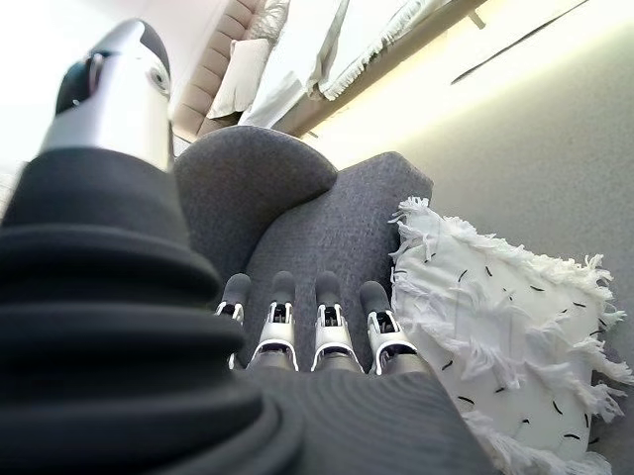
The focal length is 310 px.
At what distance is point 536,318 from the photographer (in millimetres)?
468

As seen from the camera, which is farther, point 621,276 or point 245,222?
point 245,222

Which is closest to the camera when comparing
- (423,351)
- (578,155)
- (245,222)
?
(423,351)

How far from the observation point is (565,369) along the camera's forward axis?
1.442 ft

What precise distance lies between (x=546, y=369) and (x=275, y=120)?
1948 mm

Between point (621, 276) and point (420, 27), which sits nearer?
point (621, 276)

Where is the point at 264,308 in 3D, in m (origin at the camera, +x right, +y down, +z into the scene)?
(-0.076, 0.216, 0.757)

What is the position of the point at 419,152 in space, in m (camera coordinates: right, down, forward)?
(0.450, -0.243, 1.128)

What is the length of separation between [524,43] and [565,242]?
2.192 feet

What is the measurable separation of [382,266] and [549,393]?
0.910ft

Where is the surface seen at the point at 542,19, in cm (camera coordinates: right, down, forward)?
(71.8, -58.4, 92.0)

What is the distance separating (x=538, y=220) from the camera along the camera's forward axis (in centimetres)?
72.1

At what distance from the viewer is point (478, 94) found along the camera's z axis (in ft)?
3.38

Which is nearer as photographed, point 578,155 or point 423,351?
point 423,351

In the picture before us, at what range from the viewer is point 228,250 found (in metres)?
1.01

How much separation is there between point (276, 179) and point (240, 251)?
303mm

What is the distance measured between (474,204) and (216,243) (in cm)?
76.6

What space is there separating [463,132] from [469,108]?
93 mm

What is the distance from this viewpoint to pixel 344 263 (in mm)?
592

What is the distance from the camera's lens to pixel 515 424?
0.43 metres

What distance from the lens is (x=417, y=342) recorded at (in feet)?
1.52

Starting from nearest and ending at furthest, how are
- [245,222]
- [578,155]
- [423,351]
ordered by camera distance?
[423,351], [578,155], [245,222]

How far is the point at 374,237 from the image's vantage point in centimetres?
58.7
